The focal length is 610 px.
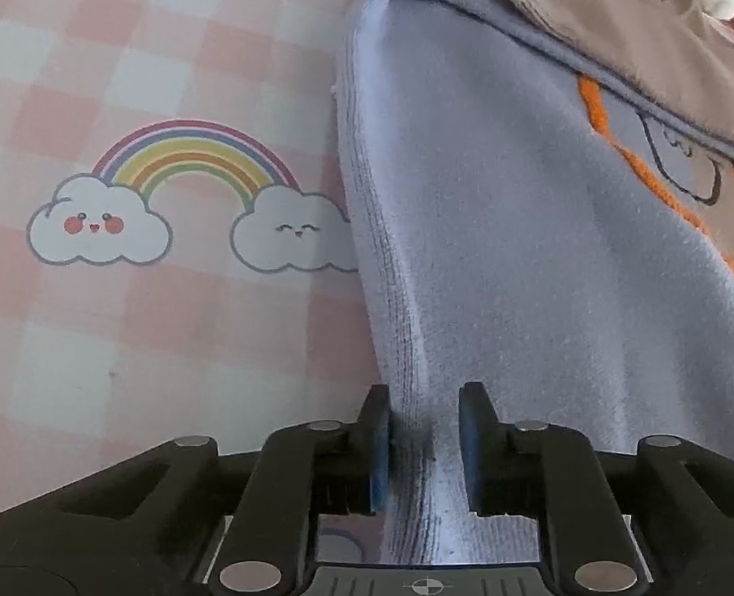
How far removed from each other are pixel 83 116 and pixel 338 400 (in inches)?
4.58

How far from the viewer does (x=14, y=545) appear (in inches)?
2.51

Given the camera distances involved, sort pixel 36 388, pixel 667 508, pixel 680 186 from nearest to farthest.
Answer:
pixel 667 508 < pixel 36 388 < pixel 680 186

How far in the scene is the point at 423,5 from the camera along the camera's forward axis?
0.807 ft

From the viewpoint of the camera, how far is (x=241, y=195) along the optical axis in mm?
181

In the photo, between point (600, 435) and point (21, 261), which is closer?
point (21, 261)

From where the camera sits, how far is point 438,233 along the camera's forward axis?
7.31 inches

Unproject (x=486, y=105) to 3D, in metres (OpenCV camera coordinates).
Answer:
(0.047, -0.077, 0.231)

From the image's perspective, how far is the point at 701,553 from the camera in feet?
0.195

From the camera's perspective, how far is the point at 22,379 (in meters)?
0.134

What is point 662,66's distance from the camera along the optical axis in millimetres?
301

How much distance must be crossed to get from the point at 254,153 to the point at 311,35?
67 millimetres

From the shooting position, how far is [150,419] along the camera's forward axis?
0.472ft

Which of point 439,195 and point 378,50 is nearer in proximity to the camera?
point 439,195

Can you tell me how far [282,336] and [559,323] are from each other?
8.7 centimetres

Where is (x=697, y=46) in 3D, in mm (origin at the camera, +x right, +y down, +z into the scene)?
(216, -165, 334)

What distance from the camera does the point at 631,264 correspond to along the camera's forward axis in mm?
216

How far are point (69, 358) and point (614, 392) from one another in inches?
6.33

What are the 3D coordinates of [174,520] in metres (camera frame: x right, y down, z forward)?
(-0.026, 0.030, 0.074)

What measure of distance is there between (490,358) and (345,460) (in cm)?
8.5

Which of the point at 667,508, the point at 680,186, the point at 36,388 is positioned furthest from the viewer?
the point at 680,186

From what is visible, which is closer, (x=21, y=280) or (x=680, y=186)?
(x=21, y=280)

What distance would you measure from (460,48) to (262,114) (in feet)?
0.322
